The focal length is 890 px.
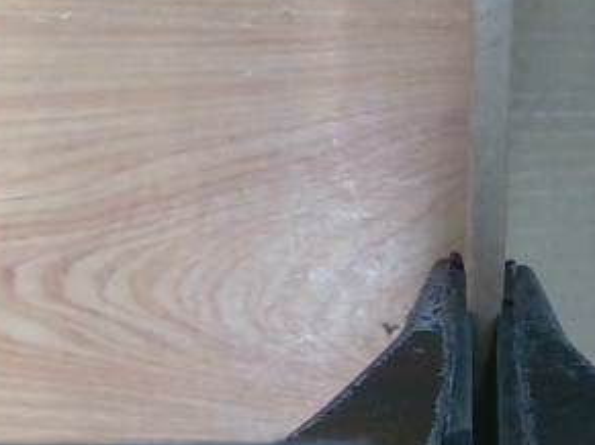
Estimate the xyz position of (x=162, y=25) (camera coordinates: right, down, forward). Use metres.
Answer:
(-0.028, -0.043, 0.201)

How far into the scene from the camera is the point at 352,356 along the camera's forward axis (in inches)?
7.82

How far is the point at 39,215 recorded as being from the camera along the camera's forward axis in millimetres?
210

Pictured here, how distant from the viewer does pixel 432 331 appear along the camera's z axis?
0.360 feet

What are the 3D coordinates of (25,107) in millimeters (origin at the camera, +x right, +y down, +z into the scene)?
(-57, -26, 209)

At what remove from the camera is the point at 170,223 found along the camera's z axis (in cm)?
20.4

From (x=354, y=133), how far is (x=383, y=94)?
0.011 metres

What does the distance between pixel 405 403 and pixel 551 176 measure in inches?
4.15

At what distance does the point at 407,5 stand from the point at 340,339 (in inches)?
2.95

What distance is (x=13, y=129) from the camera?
21.0cm

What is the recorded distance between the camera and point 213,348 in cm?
20.5

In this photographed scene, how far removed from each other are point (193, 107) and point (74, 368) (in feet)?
0.209

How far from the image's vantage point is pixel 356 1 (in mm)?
192

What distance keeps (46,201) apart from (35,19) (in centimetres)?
4.0

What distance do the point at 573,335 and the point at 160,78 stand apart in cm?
10.5

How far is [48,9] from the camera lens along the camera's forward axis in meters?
0.206

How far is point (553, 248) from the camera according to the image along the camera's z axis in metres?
0.182

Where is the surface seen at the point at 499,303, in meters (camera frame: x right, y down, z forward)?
(0.028, 0.011, 0.120)
